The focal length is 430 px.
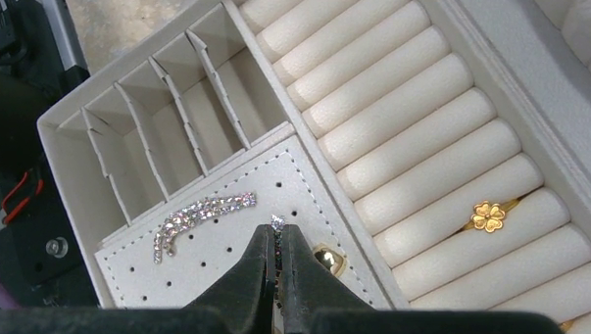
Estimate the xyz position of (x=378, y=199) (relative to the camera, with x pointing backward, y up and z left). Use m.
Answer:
(-0.154, -0.012, -0.030)

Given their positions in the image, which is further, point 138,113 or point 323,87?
point 138,113

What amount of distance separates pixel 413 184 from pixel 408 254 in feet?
0.08

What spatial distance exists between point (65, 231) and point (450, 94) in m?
0.24

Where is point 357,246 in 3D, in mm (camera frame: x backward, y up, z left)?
(-150, -28, -22)

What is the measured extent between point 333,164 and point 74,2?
0.26 meters

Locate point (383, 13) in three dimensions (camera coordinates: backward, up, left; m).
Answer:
(-0.167, 0.059, -0.034)

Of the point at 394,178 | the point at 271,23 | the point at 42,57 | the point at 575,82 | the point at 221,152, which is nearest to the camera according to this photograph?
the point at 575,82

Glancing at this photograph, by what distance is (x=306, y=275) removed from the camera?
0.310ft

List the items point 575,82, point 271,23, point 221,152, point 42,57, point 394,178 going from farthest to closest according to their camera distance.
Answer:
point 42,57
point 221,152
point 271,23
point 394,178
point 575,82

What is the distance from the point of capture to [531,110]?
5.34 inches

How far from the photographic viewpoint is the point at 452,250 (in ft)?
0.47

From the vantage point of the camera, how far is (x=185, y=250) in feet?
0.53

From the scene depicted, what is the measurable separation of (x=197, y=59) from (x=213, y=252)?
0.09m

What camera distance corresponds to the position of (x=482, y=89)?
0.493ft

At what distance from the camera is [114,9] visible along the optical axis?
29.5cm

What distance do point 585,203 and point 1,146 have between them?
282 mm

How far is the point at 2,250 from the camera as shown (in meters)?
0.28

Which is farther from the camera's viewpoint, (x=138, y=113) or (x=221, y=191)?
(x=138, y=113)

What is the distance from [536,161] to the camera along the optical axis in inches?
5.54

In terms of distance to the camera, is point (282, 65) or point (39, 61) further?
point (39, 61)

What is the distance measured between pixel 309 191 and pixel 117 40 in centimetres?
20.7

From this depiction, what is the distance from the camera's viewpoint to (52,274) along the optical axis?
10.19 inches
